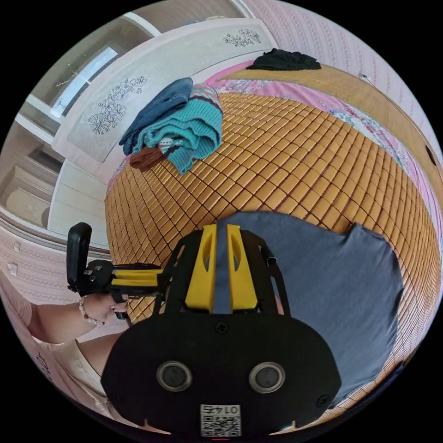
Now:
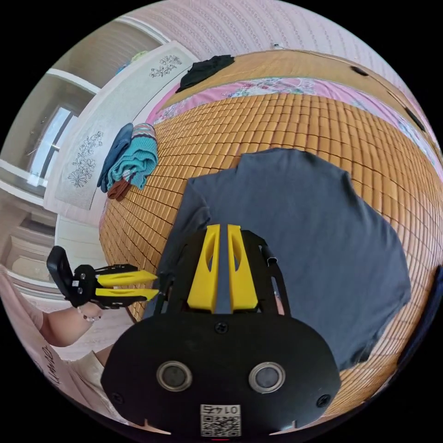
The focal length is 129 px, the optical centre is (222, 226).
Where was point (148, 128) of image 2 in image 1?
[214, 94]
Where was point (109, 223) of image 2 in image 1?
[121, 190]
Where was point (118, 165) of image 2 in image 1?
[159, 128]
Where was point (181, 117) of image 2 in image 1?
[259, 100]
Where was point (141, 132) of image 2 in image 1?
[206, 95]
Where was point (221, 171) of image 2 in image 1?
[325, 230]
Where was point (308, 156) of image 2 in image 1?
[394, 261]
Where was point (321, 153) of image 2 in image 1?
[401, 261]
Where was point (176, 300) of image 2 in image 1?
on the gripper
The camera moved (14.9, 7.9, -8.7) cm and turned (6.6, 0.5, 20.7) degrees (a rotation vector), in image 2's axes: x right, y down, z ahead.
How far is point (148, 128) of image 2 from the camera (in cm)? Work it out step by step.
In image 1: (214, 94)
Lens distortion: too large to triangulate
Depth by eye: about 39.9 cm
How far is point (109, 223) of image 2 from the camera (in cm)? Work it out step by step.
In image 1: (121, 190)
Lens distortion: too large to triangulate
Depth by eye: about 55.3 cm
